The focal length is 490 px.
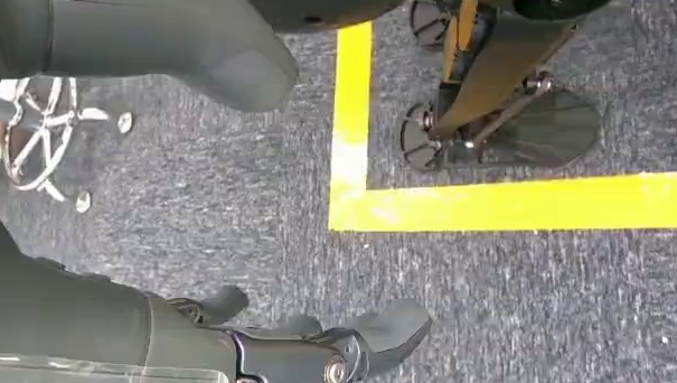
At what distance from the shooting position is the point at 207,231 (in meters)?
0.87

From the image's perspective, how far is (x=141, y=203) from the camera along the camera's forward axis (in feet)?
3.17

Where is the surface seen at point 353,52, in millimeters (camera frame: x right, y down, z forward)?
(21, -223, 781)

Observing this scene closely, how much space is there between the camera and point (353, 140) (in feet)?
2.46

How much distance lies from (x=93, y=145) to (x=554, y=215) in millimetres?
955

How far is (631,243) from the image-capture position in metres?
0.56

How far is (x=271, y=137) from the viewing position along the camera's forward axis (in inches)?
32.80

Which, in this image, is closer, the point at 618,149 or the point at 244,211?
the point at 618,149

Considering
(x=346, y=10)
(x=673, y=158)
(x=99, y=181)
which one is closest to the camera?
(x=346, y=10)

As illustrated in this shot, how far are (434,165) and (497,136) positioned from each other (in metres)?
0.09

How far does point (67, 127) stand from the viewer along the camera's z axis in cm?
107.2

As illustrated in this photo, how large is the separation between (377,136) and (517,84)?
339 mm

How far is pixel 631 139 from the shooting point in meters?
0.57

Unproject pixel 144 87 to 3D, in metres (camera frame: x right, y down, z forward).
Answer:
(-0.422, -0.225, 1.022)

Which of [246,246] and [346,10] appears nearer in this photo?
[346,10]

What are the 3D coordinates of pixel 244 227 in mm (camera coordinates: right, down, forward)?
(-164, 63, 829)

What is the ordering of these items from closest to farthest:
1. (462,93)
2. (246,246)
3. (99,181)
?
(462,93)
(246,246)
(99,181)

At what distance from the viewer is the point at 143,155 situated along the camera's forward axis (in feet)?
3.24

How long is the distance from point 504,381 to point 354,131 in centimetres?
39.8

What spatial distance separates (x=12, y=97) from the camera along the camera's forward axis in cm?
113.4

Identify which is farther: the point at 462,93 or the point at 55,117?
the point at 55,117

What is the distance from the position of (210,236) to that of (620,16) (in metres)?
0.69

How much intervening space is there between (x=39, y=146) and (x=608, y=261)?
1.19 m
